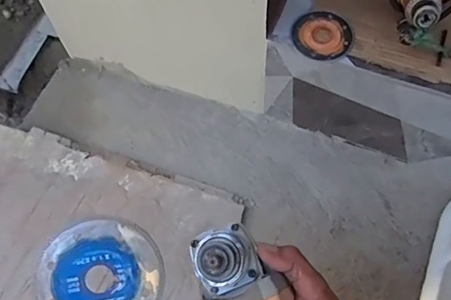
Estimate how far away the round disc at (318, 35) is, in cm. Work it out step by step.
Edges: (291, 35), (353, 35)
Real size ≈ 8.6 cm
Size in pixels = 353 − 291 = 62 px
Focal length ≈ 440 px
Distance = focal length × real size ÷ size in pixels = 440 × 8.6 ÷ 62 = 61.0 cm
